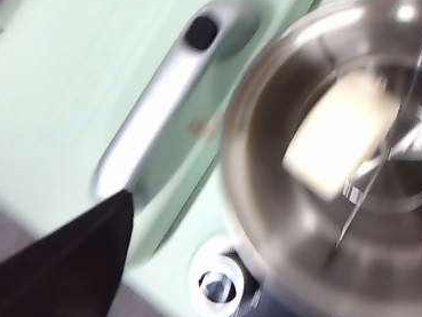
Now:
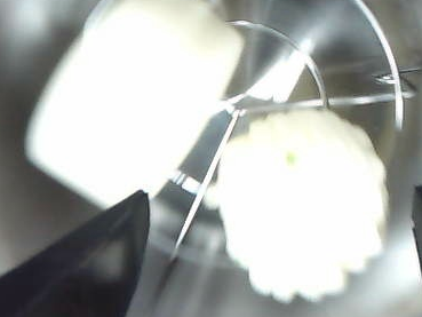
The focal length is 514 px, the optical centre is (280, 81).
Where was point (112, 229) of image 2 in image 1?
on the gripper
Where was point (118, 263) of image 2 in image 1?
on the gripper
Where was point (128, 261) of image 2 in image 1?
on the gripper
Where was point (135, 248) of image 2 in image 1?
on the gripper
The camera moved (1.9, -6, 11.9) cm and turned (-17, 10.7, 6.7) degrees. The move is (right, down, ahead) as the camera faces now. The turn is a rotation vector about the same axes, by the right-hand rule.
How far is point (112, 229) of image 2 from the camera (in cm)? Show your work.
Same point in image 1: it moves with the camera, so can't triangulate
Depth by eye ≈ 10.0 cm
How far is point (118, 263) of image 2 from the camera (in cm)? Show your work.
Same point in image 1: it moves with the camera, so can't triangulate
Depth by eye ≈ 10.3 cm
